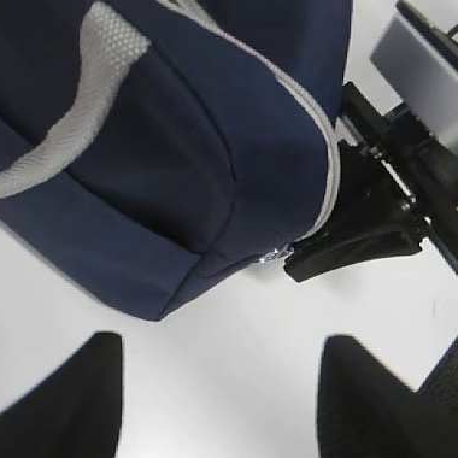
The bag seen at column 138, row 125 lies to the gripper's left.
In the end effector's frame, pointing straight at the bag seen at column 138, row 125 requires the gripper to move up.
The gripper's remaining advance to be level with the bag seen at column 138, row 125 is 99 mm.
